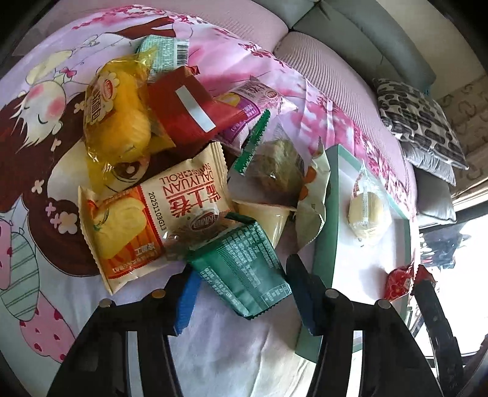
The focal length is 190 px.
Q: gripper aperture needed for the green packet at (244, 269)? Tell me briefly.
A: Measured across, the green packet at (244, 269) comes to 4.3 cm.
Q: Need depth of the orange Swiss-roll packet at (146, 223) from the camera. Tell me briefly.
A: The estimated depth of the orange Swiss-roll packet at (146, 223) from the camera is 8.8 cm.
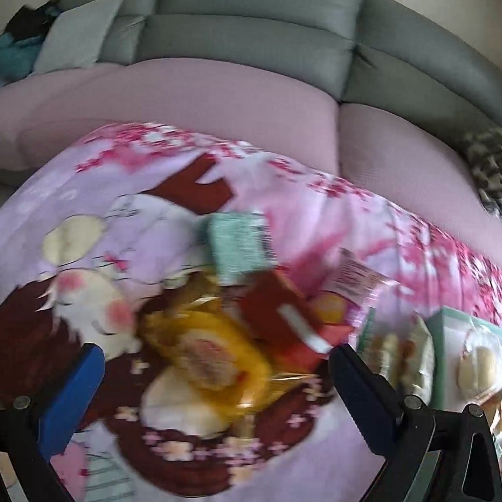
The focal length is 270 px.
Q: gripper aperture needed for the pale green packet at (237, 247)? Tell me briefly.
A: Measured across, the pale green packet at (237, 247) comes to 5.2 cm.
Q: Need depth of the red packet at (280, 314) from the camera. Tell me briefly.
A: The estimated depth of the red packet at (280, 314) from the camera is 17.8 cm.
